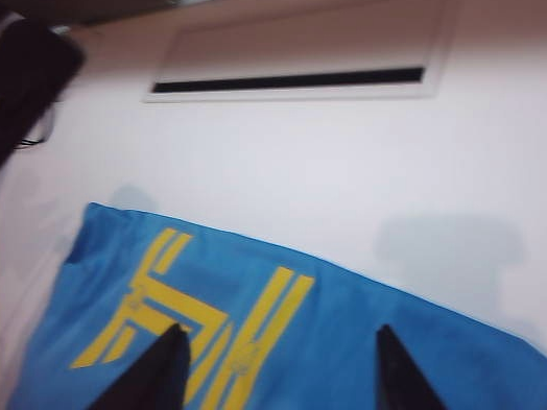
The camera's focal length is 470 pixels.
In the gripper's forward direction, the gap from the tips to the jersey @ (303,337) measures 14cm.
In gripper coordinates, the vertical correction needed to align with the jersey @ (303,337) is 18cm down.
